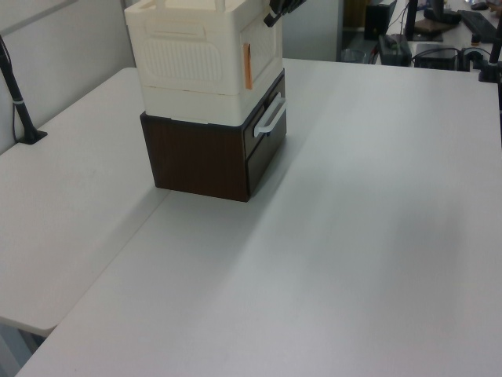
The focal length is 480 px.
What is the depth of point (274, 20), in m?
1.08
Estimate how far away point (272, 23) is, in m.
1.09
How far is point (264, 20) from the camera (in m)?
1.09
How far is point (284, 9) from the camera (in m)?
1.05
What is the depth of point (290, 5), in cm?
104.6
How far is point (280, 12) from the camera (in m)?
1.06
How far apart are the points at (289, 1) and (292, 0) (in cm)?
0.6
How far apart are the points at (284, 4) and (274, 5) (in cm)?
2.3
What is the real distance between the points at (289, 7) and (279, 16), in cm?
3.3
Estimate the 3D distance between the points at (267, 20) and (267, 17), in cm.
0.6
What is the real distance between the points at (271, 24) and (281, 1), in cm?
8.3
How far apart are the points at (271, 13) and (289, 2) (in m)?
0.06
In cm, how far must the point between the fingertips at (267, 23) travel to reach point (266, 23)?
0.7
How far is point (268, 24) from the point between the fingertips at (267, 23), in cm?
1.3
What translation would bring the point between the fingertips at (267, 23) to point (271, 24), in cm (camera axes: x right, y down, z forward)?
0.9, 0.5, -1.1
